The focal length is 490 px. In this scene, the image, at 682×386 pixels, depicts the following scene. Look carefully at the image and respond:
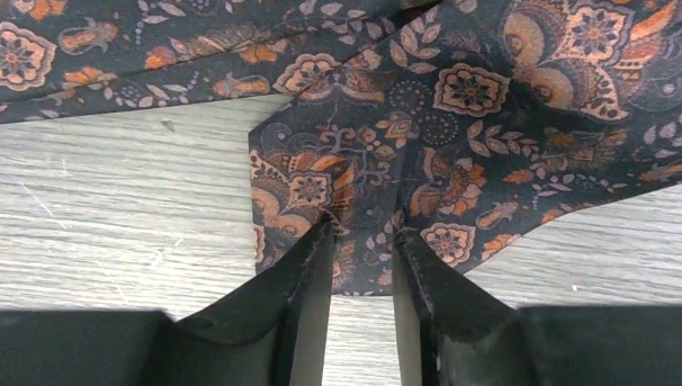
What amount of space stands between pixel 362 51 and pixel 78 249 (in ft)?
0.36

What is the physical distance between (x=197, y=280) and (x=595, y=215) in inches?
4.98

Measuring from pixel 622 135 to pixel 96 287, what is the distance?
0.536 ft

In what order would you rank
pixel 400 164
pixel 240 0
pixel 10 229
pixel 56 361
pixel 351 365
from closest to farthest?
pixel 56 361 < pixel 240 0 < pixel 400 164 < pixel 10 229 < pixel 351 365

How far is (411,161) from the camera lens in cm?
13.0

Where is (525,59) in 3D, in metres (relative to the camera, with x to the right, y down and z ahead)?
(0.042, -0.031, 0.108)

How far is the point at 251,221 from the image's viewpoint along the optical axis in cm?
14.8

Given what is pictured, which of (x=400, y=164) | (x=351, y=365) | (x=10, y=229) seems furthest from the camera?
(x=351, y=365)

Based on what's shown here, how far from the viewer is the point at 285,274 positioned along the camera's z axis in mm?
102

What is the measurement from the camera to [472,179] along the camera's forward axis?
13.1 centimetres

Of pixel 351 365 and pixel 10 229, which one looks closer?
pixel 10 229

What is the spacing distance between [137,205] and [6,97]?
0.04 m

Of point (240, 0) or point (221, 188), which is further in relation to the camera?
point (221, 188)

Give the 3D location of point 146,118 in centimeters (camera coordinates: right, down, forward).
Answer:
(-5.1, -2.0, 13.1)

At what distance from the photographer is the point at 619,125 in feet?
0.37

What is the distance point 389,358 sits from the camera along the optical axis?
0.586 ft

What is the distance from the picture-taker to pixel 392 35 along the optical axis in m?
0.11

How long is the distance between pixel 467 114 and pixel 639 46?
41 millimetres

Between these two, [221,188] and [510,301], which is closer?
[221,188]

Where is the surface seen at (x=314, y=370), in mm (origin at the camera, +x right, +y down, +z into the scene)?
(-5, 34, 94)

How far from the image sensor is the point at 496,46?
0.356ft

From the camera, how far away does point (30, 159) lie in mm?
139

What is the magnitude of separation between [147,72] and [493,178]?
0.09 metres
